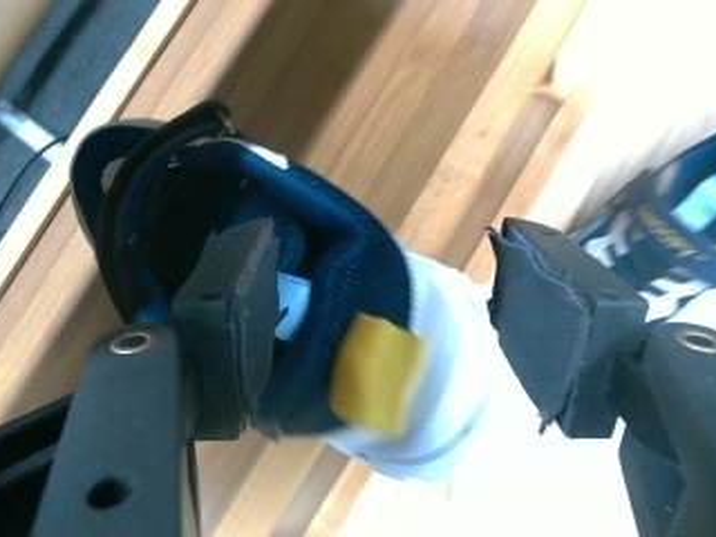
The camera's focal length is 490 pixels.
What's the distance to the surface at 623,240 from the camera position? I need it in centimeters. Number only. 30.4
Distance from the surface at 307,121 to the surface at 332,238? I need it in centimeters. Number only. 14.5
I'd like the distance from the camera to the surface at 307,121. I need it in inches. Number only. 9.8
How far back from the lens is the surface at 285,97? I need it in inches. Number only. 10.1
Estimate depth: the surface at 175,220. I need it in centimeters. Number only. 14.4
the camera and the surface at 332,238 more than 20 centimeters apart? No
